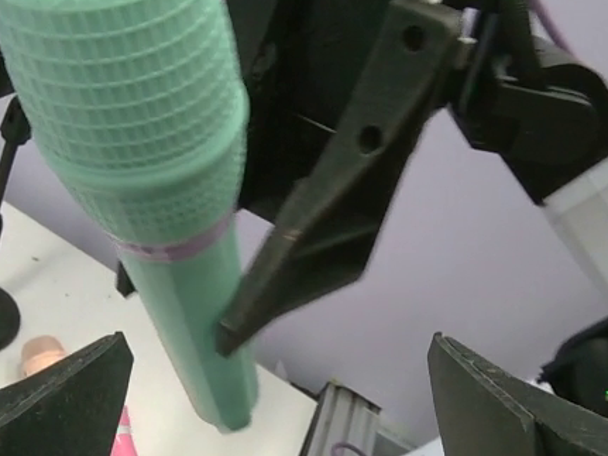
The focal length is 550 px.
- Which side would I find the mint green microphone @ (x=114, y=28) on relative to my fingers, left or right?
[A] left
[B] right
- A
